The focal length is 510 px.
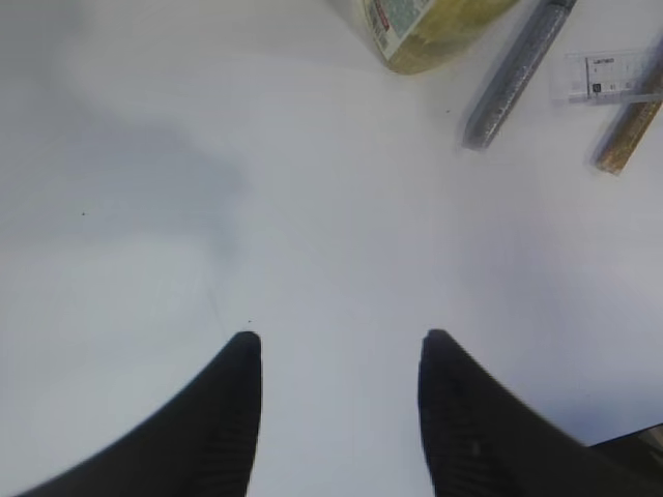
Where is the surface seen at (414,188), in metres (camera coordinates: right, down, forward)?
(0.051, -0.026, 0.312)

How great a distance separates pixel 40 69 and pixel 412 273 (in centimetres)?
24.5

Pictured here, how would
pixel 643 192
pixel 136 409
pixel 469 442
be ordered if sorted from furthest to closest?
pixel 643 192 → pixel 136 409 → pixel 469 442

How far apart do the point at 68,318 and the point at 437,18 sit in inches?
10.04

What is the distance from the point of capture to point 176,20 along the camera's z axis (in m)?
0.30

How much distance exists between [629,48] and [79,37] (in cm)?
33.1

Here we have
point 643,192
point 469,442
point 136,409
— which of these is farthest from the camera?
point 643,192

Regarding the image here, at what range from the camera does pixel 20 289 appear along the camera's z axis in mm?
293

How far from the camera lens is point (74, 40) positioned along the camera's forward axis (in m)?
0.29

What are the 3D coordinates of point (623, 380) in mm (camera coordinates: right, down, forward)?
(186, 95, 329)

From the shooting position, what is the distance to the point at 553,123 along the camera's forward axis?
320mm

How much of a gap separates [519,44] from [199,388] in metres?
0.30

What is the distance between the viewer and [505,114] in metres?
0.31

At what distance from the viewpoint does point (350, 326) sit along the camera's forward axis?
0.31m

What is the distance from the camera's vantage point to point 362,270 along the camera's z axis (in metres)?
0.31

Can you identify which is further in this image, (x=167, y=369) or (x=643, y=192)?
(x=643, y=192)

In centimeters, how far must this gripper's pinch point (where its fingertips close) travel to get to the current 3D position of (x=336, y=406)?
20.5

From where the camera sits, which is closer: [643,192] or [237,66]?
[237,66]

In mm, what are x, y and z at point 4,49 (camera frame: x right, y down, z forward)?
(-184, -103, 288)

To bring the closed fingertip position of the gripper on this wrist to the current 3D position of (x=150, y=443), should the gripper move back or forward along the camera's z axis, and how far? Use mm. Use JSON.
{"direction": "back", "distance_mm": 47}

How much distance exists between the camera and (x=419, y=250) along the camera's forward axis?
314mm

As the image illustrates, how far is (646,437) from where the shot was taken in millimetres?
337

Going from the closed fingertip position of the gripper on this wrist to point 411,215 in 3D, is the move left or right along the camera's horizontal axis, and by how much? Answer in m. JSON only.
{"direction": "right", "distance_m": 0.047}

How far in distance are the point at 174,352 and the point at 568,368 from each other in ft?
0.80

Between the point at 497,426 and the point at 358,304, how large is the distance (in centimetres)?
23.3

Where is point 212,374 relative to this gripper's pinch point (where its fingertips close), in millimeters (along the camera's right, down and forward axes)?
(-24, -5, -25)
